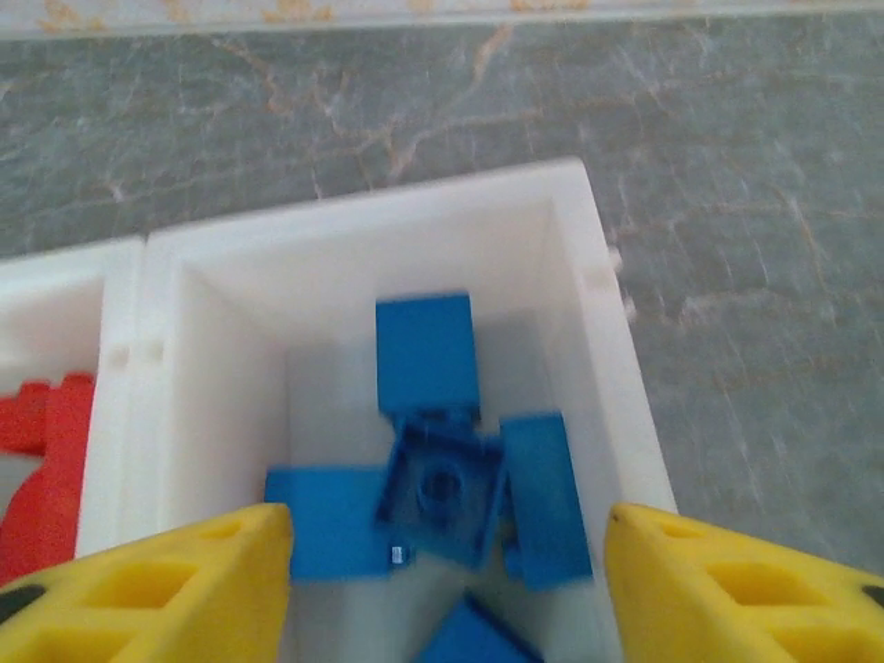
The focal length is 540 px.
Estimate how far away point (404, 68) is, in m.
0.266
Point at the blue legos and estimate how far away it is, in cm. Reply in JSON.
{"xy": [426, 352], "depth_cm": 17.3}
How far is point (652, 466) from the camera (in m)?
0.114
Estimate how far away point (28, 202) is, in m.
0.260
